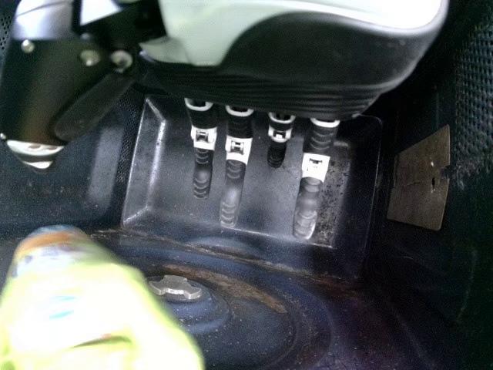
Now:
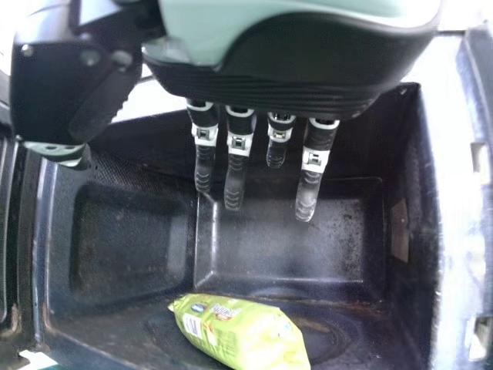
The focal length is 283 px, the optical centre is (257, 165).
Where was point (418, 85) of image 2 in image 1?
out of view
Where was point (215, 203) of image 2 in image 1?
[163, 120]
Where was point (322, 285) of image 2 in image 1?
[282, 245]
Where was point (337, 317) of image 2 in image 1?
[298, 292]
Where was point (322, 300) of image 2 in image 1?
[280, 264]
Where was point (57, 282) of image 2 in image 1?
out of view
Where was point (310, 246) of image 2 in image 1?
[274, 191]
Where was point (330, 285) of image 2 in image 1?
[293, 246]
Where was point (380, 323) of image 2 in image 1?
[360, 313]
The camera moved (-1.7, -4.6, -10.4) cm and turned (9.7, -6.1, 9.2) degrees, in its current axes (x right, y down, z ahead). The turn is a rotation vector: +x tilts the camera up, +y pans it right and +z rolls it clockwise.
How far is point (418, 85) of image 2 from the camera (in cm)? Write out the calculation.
In image 1: out of view, so can't triangulate
Depth ~ 14.7 cm
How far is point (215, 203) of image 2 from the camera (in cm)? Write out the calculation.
In image 1: (163, 120)
Lens distortion: small
Corrected for the turn = (163, 120) rotated by (-9.7, 6.1, -9.2) degrees = (194, 181)
Disparity in y = 181 - 203 = -22 px
Pixels from centre = 181 - 165 = 16 px
Depth = (focal length * move down - pixels from centre * move ahead) / disparity = (283 * (-4.6) - 16 * (-10.4)) / (-22) = (-1301.8 - (-166.4)) / (-22) = -1135.4 / (-22) = 51.6 cm
